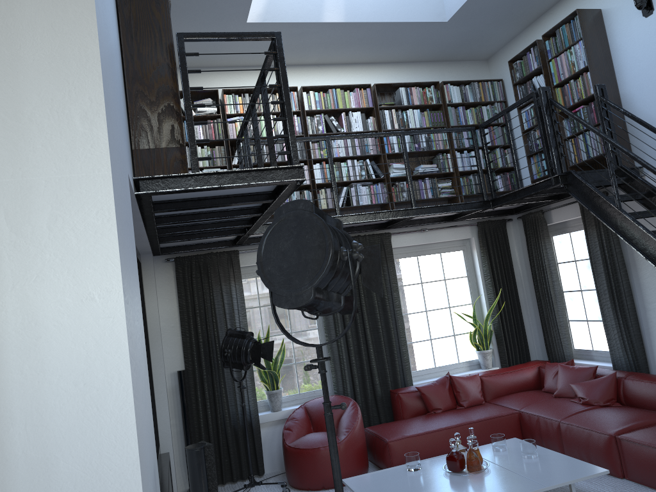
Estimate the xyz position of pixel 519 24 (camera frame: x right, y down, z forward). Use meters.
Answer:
(2.22, -2.31, 6.58)

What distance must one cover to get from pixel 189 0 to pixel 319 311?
4055 mm

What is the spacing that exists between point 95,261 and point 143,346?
2.86 feet

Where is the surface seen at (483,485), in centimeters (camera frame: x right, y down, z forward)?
(113, 190, 412)

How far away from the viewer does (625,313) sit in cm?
557

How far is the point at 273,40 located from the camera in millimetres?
3431

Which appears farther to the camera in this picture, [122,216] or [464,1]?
[464,1]

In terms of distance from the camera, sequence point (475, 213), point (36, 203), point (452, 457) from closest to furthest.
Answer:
point (36, 203) < point (452, 457) < point (475, 213)

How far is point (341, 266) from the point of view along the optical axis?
1929 mm

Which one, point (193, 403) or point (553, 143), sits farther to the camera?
point (193, 403)

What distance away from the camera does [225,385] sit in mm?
5955

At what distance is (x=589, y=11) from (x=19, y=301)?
5.75 m

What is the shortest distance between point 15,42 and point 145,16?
181 centimetres

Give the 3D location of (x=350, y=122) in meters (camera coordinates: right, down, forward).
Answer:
(0.26, -1.18, 6.60)

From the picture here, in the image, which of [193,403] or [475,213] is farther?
[475,213]

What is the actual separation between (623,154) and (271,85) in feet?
12.3

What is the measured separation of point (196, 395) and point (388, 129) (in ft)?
12.0

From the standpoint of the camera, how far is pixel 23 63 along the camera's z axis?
1.61 m

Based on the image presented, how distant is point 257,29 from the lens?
229 inches

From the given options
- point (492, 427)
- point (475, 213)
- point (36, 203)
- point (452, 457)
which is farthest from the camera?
point (475, 213)

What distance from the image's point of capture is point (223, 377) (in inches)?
234

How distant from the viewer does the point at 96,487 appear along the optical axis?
1486 mm

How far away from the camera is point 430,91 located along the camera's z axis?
6.96 m
